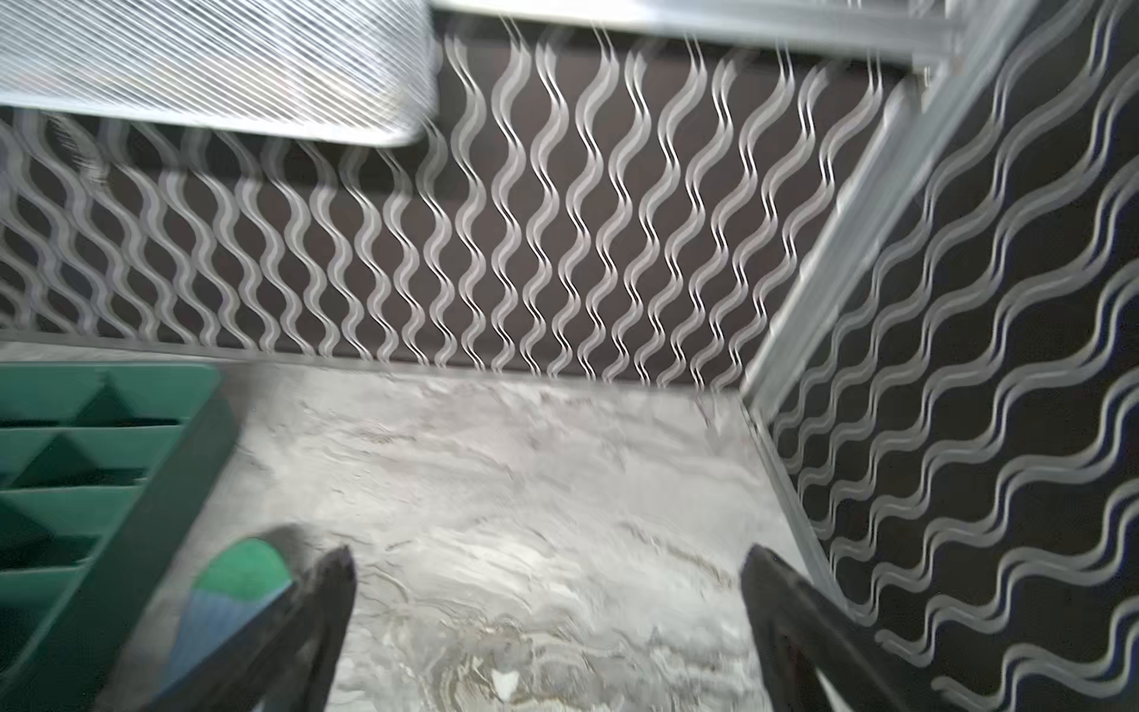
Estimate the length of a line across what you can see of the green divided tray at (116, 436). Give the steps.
True size ≈ 24.4 cm
Edges: (118, 363), (118, 648)
Size in the image = 648 − 363 = 285 px
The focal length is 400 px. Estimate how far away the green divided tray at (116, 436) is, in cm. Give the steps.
Depth = focal length × true size / size in the image = 400 × 24.4 / 285 = 34.2 cm
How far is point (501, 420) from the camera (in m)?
0.495
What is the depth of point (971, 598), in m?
0.302
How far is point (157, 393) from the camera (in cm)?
40.9
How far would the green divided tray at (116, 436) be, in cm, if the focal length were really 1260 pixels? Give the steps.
Depth = focal length × true size / size in the image = 1260 × 24.4 / 285 = 107.9 cm
